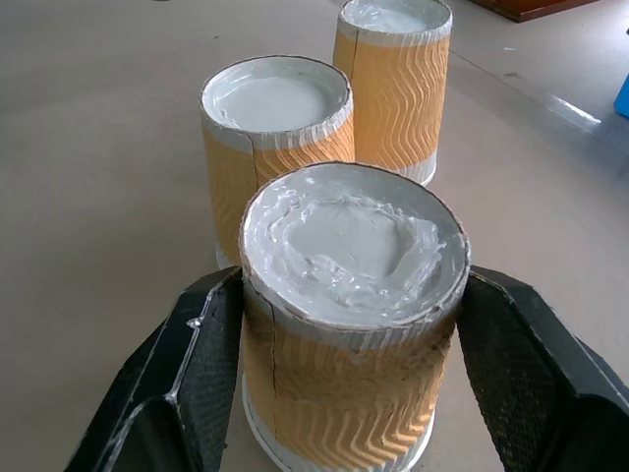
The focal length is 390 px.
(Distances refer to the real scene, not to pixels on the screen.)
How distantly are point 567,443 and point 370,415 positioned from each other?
4.2 centimetres

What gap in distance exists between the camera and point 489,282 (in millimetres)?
85

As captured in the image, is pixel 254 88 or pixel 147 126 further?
pixel 147 126

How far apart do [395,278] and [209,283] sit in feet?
0.139

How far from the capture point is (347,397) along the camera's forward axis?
0.087 meters

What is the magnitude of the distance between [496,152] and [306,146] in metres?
0.164

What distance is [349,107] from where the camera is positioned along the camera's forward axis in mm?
132

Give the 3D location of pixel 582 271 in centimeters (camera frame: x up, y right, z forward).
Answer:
(-1.6, 12.7, 17.9)

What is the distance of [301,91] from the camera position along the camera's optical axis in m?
0.143

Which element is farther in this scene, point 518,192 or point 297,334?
point 518,192

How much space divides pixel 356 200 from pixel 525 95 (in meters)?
0.249

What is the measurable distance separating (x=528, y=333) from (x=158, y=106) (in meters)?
0.287

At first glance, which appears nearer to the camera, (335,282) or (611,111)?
(335,282)

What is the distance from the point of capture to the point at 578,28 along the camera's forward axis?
0.344 m

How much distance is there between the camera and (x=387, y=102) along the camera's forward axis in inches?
6.97

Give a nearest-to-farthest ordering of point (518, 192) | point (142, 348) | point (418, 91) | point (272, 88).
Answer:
1. point (142, 348)
2. point (272, 88)
3. point (418, 91)
4. point (518, 192)

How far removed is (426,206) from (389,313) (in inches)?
1.32

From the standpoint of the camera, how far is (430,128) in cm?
19.3

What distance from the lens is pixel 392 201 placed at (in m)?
0.099

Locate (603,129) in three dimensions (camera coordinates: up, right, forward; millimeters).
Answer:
(70, 192, 250)

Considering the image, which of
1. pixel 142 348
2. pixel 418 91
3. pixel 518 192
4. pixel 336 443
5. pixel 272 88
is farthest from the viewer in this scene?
pixel 518 192

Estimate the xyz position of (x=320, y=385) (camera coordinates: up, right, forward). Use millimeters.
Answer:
(-33, 2, 85)

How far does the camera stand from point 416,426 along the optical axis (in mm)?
105
